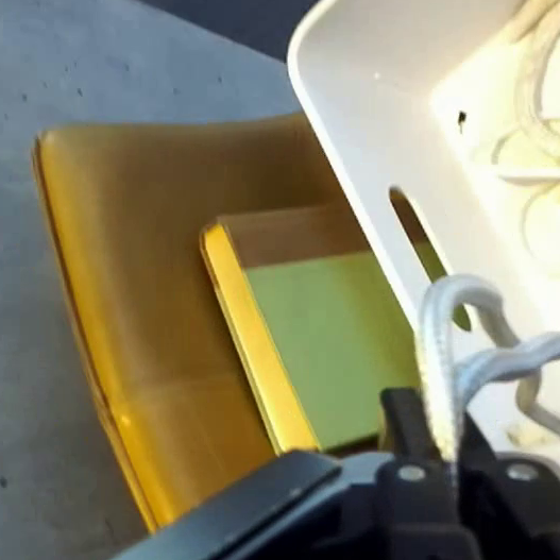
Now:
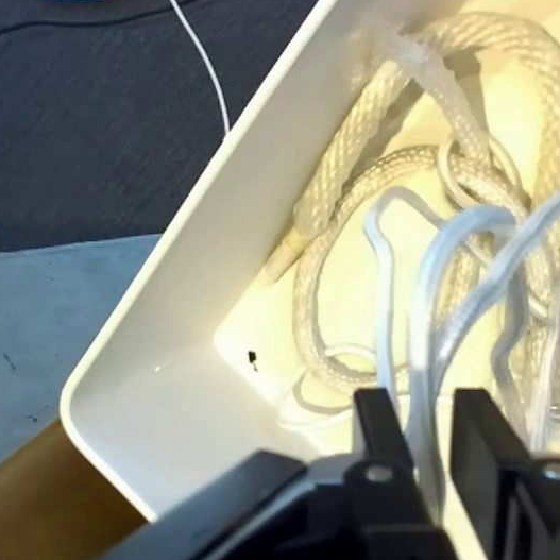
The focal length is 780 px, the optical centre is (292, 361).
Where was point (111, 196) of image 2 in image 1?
hidden
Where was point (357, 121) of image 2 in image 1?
out of view
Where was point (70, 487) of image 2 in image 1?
[270, 154]
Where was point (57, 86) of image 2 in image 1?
out of view
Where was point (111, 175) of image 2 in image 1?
hidden
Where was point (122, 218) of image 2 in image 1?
hidden
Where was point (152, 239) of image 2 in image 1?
hidden
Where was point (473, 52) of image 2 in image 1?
out of view
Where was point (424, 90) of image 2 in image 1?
out of view
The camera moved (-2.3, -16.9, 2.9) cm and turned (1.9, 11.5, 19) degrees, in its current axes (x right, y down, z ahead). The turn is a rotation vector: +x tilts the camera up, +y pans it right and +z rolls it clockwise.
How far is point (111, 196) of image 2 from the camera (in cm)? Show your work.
In image 1: hidden, so can't triangulate
Estimated depth ~ 143.1 cm
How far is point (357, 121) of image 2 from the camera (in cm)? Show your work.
In image 1: out of view, so can't triangulate
Estimated depth ~ 44.0 cm
